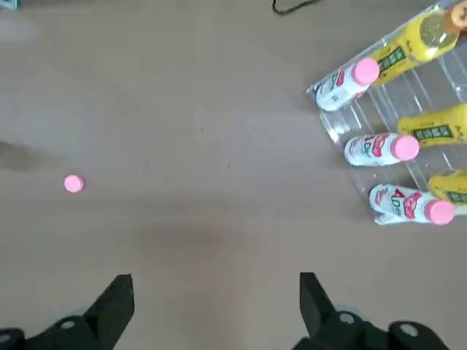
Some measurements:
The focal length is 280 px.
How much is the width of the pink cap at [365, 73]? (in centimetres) 4.0cm
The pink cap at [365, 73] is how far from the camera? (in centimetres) 44.7cm
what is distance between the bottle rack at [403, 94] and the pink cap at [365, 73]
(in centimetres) 19.1cm
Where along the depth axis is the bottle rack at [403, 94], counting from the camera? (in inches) 22.8in
